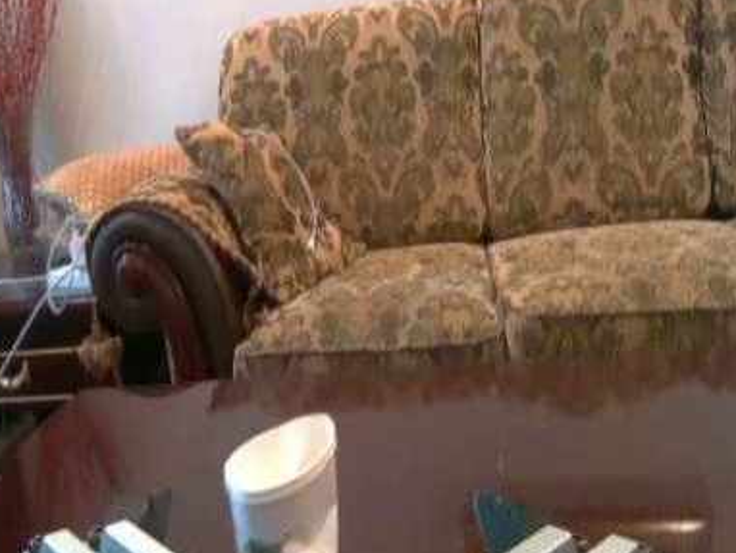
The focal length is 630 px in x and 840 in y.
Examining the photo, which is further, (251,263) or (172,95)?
(172,95)

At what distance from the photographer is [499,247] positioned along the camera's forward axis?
1565mm

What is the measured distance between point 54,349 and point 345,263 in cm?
69.5

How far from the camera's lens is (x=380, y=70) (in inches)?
67.36

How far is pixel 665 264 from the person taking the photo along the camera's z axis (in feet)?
3.938

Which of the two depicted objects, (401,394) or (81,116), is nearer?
(401,394)

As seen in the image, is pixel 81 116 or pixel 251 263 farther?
pixel 81 116

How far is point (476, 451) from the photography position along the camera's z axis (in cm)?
58.4

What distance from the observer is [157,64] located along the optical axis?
2.069 meters

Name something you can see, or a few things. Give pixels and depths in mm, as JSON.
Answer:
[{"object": "cup", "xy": [286, 492], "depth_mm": 356}]

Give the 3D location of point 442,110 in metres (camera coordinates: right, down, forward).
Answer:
(0.187, -0.328, 1.691)

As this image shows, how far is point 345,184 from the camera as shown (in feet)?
5.567

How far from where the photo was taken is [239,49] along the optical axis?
5.772ft

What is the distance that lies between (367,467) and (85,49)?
6.404 ft

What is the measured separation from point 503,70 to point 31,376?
1309mm

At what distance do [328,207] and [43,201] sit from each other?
83.1 centimetres

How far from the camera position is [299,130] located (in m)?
1.721

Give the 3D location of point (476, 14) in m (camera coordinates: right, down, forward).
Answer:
(0.280, -0.521, 1.716)
